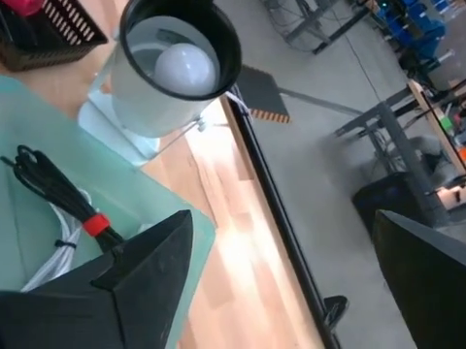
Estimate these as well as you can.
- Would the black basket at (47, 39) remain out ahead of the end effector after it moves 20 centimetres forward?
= yes
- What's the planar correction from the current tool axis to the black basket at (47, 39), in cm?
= left by 27.4, up by 7.4
